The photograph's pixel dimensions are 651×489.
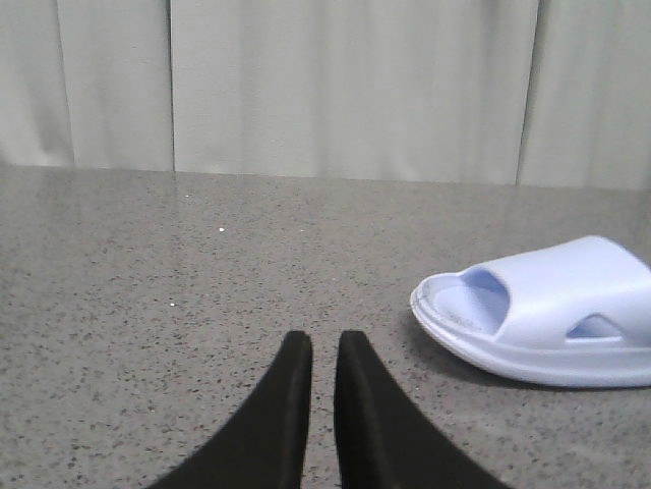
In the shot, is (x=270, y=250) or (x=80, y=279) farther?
(x=270, y=250)

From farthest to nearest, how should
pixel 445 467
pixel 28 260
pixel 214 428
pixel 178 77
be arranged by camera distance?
1. pixel 178 77
2. pixel 28 260
3. pixel 214 428
4. pixel 445 467

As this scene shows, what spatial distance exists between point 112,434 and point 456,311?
19.4 centimetres

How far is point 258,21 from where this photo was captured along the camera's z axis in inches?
22.45

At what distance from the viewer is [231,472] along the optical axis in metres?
0.063

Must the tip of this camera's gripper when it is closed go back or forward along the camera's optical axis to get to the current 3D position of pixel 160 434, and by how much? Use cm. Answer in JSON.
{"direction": "forward", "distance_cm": 10.8}

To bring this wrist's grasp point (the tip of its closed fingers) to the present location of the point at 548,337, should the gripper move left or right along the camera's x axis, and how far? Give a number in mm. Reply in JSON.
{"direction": "right", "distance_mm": 116}

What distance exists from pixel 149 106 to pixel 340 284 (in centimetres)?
37.1

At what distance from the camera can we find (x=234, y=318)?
317 mm

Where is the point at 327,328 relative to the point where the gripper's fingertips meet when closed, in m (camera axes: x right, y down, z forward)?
(0.001, 0.032, 0.195)

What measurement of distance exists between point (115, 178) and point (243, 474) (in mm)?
584

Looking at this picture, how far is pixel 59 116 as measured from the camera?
604 millimetres

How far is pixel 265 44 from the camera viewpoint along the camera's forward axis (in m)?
0.581

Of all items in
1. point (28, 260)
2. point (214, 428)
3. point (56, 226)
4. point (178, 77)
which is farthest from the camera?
point (178, 77)

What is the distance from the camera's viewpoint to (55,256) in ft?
1.275

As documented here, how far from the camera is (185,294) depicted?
342 mm

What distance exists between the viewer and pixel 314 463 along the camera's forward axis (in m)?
0.214

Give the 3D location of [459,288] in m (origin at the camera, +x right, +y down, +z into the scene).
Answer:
(0.088, 0.043, 0.333)

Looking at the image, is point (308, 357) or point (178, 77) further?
point (178, 77)

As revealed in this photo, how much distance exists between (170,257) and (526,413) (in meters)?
0.274

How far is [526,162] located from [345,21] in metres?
0.290

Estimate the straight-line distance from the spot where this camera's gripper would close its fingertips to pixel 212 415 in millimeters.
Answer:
143

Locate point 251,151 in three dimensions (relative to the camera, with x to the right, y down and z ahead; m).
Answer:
(-0.093, -0.091, 0.626)

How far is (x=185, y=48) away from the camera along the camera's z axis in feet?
1.899

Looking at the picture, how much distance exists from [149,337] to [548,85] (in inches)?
21.58

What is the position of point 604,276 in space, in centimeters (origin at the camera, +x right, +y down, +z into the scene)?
(15.2, 2.8, 27.7)

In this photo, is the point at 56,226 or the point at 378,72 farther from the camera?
the point at 378,72
